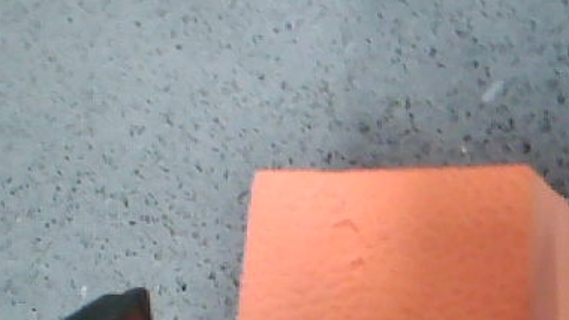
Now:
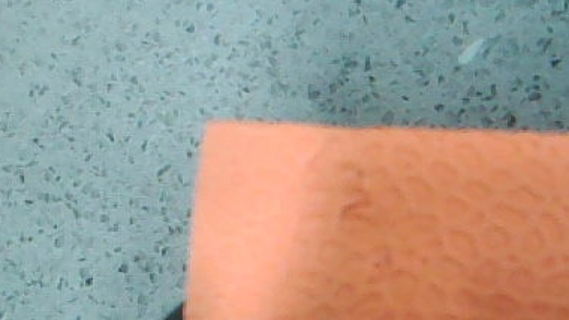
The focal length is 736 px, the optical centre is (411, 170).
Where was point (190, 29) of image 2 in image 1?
[262, 77]
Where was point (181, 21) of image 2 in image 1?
[254, 71]
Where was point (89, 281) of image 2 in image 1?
[183, 287]
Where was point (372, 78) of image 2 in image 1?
[411, 115]
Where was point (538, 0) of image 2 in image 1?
[546, 48]
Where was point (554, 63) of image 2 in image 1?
[561, 100]
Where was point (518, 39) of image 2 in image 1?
[531, 81]
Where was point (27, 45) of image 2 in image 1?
[126, 93]
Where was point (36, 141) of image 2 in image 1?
[137, 172]
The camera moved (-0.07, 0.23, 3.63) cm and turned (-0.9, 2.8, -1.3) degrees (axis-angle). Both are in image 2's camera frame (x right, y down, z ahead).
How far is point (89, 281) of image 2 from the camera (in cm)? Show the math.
In image 1: (183, 287)
Lens distortion: small
Without the rotation = (183, 287) rotated by (0.9, -2.8, 1.3) degrees = (141, 271)
Shift in x = 141 − 89 = 52 px
Pixels from centre = 141 − 411 = -270 px
Depth = (focal length × move right − pixels from centre × move ahead) / shift = (736 × (-0.07) − (-270) × 3.63) / 52 = (-51.52 − (-980.1)) / 52 = 928.58 / 52 = 17.9 cm
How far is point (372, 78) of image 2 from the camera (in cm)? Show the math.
In image 1: (411, 115)
Lens distortion: small
Without the rotation = (411, 115) rotated by (0.9, -2.8, 1.3) degrees = (376, 103)
Shift in y = 103 − 78 = 25 px
Pixels from centre = 103 − 170 = -67 px
Depth = (focal length × move down − pixels from centre × move ahead) / shift = (736 × 0.23 − (-67) × 3.63) / 25 = (169.28 − (-243.21)) / 25 = 412.49 / 25 = 16.5 cm
